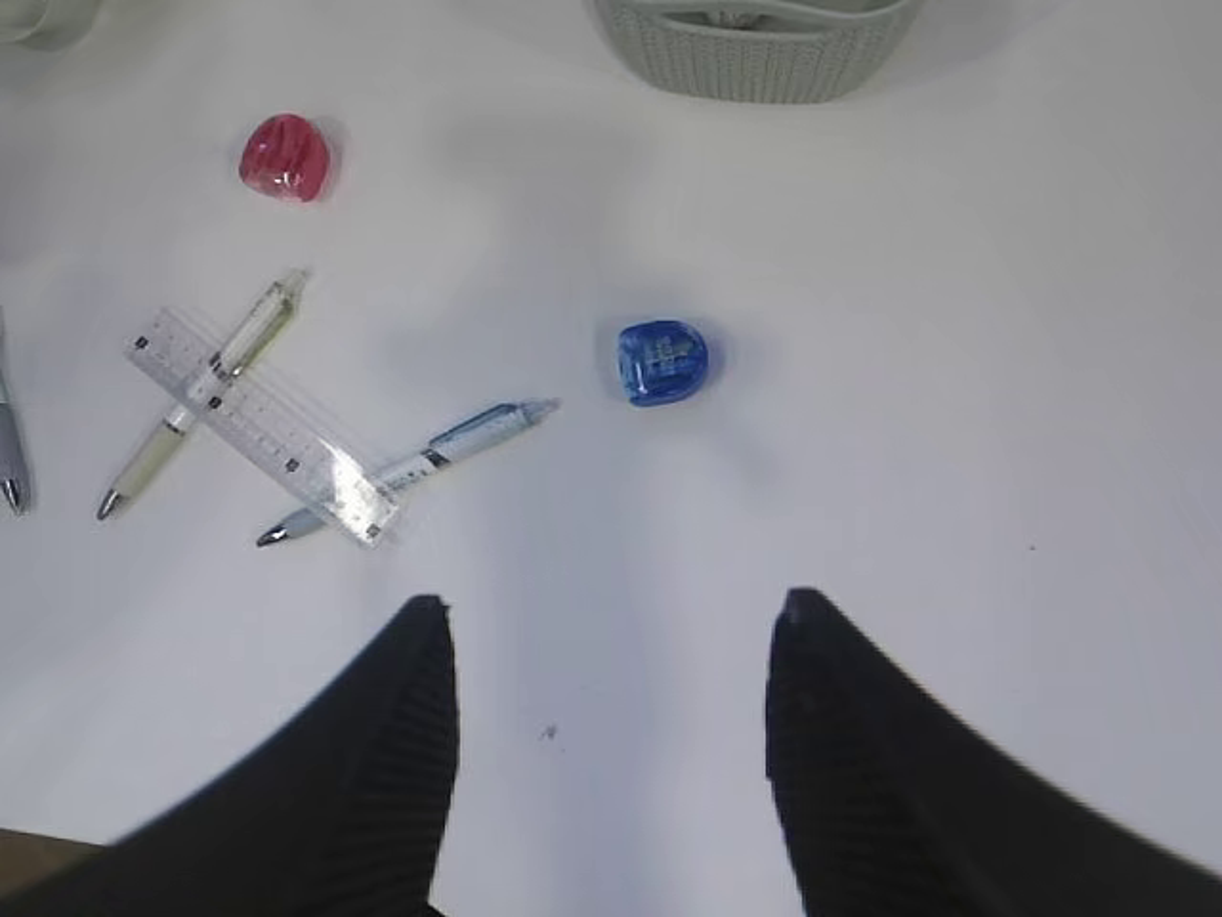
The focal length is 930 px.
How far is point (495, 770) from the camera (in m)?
0.412
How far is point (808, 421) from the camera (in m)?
0.426
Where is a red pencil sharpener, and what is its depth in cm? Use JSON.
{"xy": [285, 153], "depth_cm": 46.1}
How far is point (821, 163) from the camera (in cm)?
44.9
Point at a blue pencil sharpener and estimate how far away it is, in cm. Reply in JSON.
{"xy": [659, 362], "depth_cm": 42.1}
